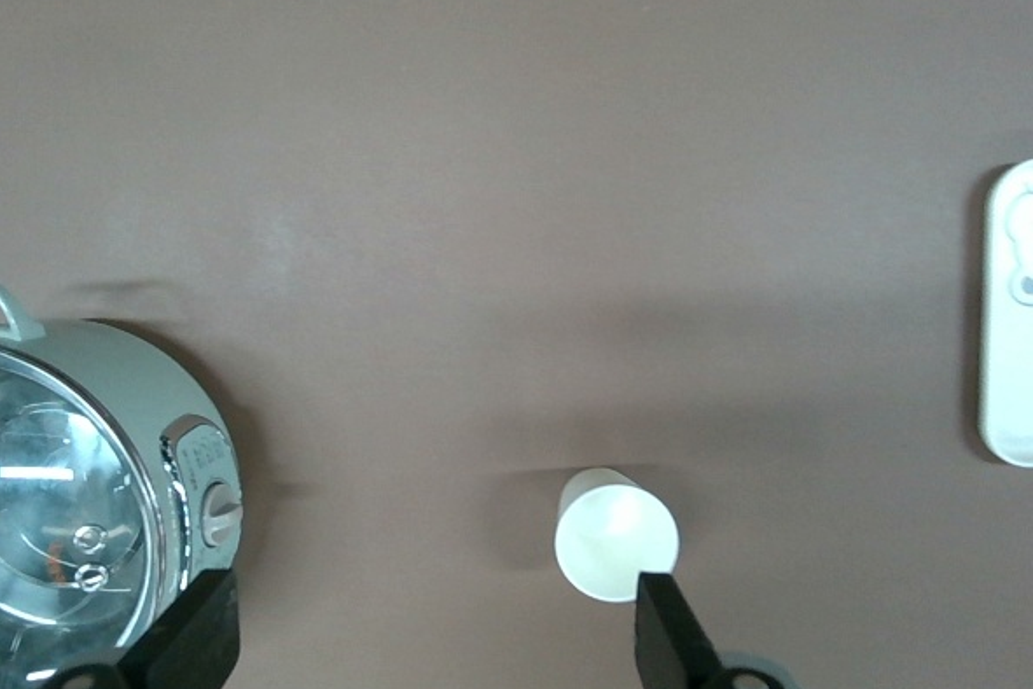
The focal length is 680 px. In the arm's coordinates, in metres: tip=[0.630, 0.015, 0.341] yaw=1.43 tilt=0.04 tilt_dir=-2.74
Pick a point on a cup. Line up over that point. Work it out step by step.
Cup: pixel (616, 532)
Where the gripper would land: (475, 409)
Gap right in the image ~ 0.092 m
Gap up in the image ~ -0.072 m
Image right, in the arm's axes = (cos(yaw), sin(yaw)) = (cos(1.43), sin(1.43)) = (0.140, 0.990)
Image up, in the arm's axes = (-sin(yaw), cos(yaw)) = (-0.990, 0.140)
Move = gap right * image right + gap up * image up = 0.092 * (0.140, 0.990) + (-0.072) * (-0.990, 0.140) = (0.084, 0.081) m
New position = tip + move = (0.630, 0.015) + (0.084, 0.081) = (0.714, 0.096) m
Distance to move = sqrt(0.084**2 + 0.081**2) = 0.117 m
Lined up already (within 0.02 m)? 0.117 >= 0.02, so no
